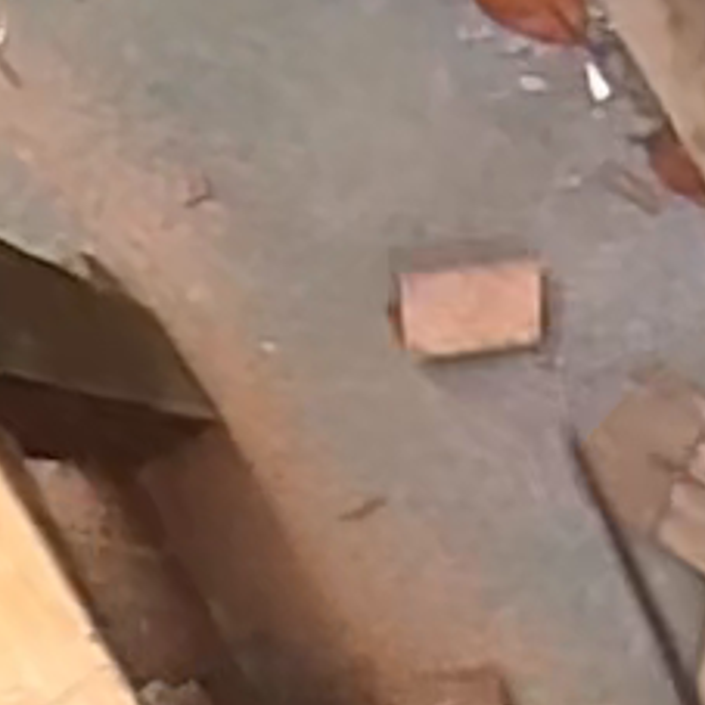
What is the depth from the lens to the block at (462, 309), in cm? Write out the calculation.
Opposite edges: (397, 318), (546, 302)
Physical span parallel to the image plane ~ 6.4 cm
Apparent span = sqrt((546 - 397)**2 + (318 - 302)**2) = 150 px
Focal length ~ 1910 px
Distance from the camera = focal length * physical span / apparent span = 1910 * 6.4 / 150 = 81.5 cm
